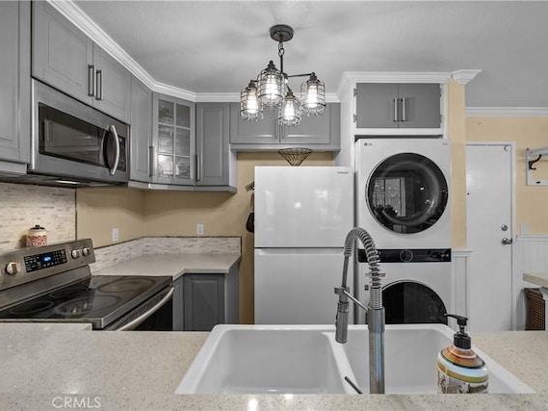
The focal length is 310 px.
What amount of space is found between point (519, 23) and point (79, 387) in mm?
2476

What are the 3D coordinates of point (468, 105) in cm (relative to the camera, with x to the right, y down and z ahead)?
(199, -102, 307)

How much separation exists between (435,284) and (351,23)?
5.81 feet

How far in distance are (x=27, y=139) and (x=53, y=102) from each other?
9.8 inches

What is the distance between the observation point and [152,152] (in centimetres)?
250

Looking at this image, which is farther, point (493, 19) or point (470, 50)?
point (470, 50)

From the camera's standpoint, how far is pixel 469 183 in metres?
3.17

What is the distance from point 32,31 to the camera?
1350mm

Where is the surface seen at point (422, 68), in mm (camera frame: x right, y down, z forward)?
(1104, -1016, 2248)

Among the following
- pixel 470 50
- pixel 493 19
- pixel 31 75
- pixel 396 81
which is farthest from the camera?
pixel 396 81

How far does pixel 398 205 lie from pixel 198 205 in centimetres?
194

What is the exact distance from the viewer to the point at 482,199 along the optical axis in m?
3.16

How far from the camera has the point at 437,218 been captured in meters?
2.13

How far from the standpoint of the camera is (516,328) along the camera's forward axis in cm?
317

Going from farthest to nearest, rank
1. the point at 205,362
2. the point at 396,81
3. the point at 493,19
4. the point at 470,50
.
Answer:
the point at 396,81 > the point at 470,50 > the point at 493,19 > the point at 205,362

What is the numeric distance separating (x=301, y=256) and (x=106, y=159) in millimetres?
1400

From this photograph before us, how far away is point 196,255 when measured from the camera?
305 centimetres

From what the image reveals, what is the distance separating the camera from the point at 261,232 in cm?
227

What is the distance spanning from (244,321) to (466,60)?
2898mm

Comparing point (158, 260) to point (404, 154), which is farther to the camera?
point (158, 260)

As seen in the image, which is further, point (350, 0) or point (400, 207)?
point (400, 207)

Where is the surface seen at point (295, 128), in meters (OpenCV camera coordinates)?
(0.20, -0.70, 2.80)

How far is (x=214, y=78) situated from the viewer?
248cm
